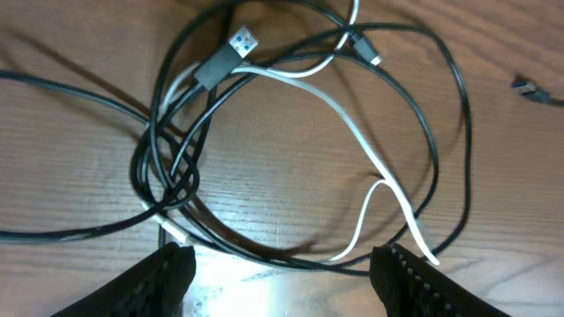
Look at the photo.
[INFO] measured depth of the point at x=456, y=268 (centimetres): 29
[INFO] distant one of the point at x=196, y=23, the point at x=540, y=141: point at x=540, y=141
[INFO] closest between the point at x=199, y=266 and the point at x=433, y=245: point at x=199, y=266
